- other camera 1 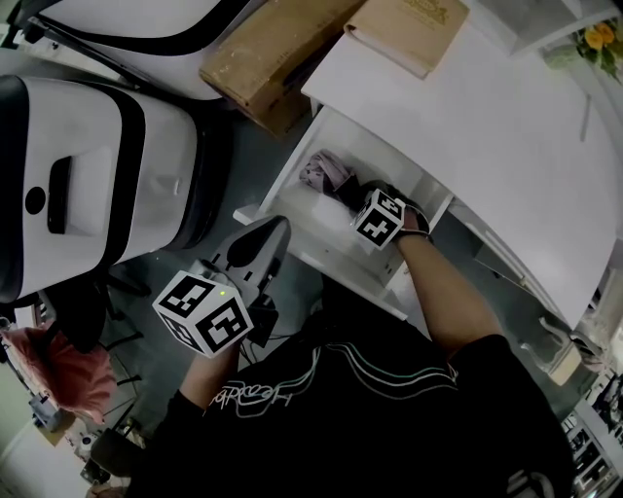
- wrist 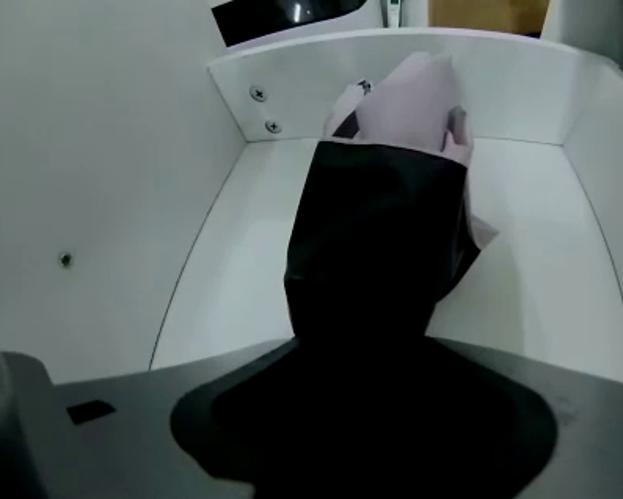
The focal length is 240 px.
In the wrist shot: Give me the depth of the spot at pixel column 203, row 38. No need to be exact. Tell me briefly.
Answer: 13 cm, roughly.
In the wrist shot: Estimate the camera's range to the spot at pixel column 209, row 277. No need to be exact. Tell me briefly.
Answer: Approximately 15 cm.
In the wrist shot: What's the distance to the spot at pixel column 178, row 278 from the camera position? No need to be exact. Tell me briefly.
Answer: About 16 cm from the camera.
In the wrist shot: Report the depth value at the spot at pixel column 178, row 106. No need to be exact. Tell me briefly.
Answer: Approximately 13 cm.
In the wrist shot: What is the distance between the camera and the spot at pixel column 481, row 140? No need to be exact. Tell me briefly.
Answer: Roughly 13 cm from the viewpoint.
